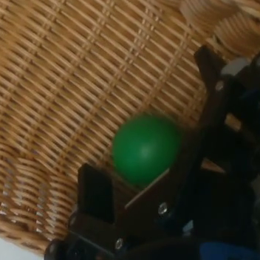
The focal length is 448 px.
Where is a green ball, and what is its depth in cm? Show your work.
Pixel: (146, 148)
Edges: (118, 173), (171, 120)
Apparent size = sqrt((171 - 118)**2 + (173 - 120)**2) = 75 px
Actual size ~ 4.4 cm
Distance = focal length * actual size / apparent size = 448 * 4.4 / 75 = 26.3 cm
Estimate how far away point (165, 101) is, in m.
0.278
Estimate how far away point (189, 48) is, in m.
0.264
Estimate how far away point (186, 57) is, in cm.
26.6
